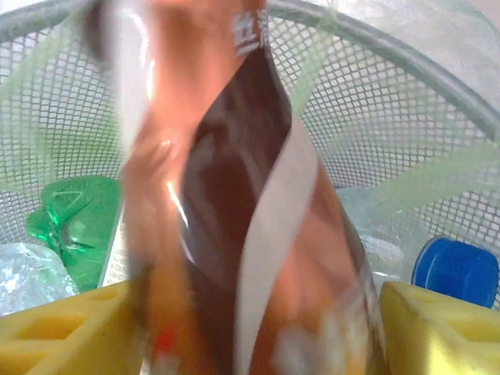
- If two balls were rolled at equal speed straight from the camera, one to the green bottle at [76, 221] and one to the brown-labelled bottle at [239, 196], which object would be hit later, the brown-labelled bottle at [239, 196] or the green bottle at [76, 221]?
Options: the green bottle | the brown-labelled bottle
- the green bottle
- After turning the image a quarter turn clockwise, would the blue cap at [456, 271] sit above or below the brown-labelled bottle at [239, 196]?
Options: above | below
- below
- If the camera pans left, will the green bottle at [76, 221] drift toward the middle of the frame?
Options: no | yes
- yes
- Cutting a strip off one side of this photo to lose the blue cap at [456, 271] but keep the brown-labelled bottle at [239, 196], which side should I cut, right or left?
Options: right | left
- right
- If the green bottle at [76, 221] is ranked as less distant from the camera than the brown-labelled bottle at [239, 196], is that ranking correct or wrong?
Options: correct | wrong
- wrong
